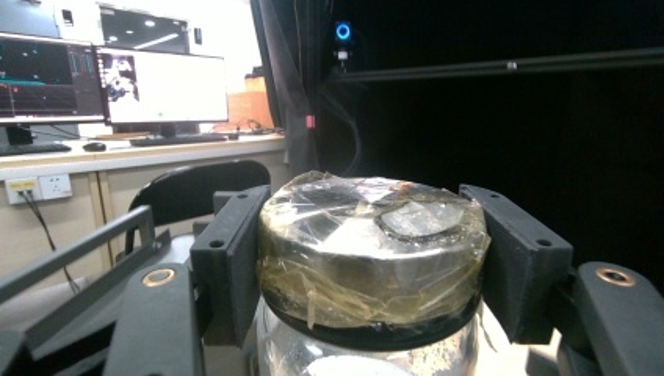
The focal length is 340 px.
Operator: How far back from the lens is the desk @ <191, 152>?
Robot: 1.6 metres.
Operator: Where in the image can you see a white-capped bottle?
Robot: No white-capped bottle in view, so I can't say.
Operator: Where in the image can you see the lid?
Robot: <371, 235>
